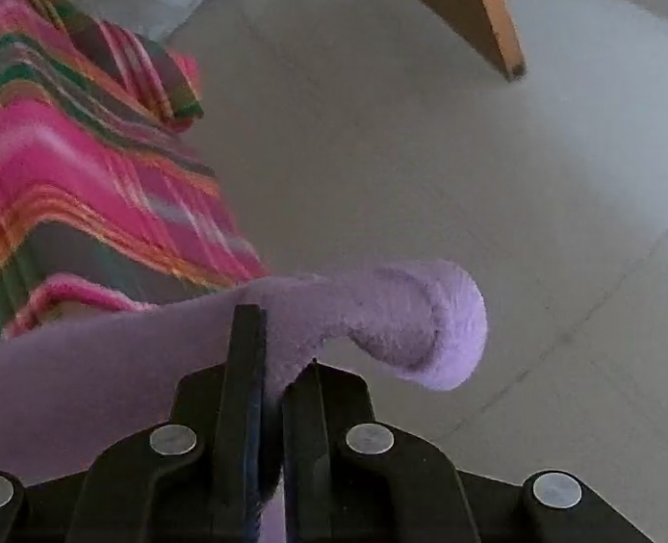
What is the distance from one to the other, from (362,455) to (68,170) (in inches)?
10.38

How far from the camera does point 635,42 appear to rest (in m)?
0.97

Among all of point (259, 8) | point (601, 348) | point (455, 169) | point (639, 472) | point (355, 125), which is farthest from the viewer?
point (259, 8)

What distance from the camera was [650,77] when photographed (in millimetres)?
928

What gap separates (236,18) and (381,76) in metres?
0.66

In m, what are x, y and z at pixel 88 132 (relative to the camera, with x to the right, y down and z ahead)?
(-0.166, -0.090, 0.367)

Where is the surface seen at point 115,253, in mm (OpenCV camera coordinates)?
(-102, -6, 265)

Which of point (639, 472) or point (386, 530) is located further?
point (639, 472)

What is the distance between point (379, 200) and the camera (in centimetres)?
109.6

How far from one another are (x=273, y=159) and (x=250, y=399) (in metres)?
1.22

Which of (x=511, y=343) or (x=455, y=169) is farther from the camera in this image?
(x=455, y=169)

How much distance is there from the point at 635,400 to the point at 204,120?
1186 millimetres

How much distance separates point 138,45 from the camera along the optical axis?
0.64 meters

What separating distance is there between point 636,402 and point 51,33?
84.8cm

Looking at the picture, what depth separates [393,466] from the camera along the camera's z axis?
78 mm

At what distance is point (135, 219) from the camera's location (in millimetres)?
323

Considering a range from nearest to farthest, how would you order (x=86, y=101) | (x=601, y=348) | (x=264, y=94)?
(x=86, y=101) < (x=601, y=348) < (x=264, y=94)

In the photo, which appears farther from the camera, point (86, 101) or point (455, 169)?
point (455, 169)

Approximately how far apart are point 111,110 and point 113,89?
0.08 meters

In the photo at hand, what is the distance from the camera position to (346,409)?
95 mm

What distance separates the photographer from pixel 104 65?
0.60 meters

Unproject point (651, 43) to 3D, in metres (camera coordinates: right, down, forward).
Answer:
(0.617, -0.400, 0.951)

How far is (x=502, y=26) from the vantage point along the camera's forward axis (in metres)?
0.98
